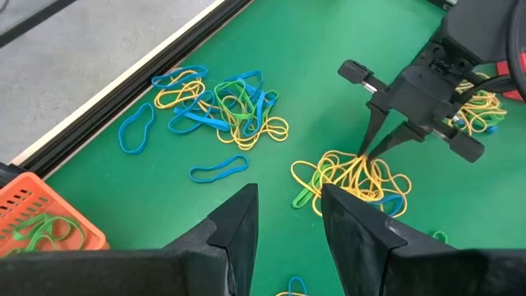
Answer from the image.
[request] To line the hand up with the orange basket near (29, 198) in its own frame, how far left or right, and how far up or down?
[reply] It's 0.258 m left and 0.086 m down.
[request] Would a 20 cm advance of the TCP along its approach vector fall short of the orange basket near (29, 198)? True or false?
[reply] false
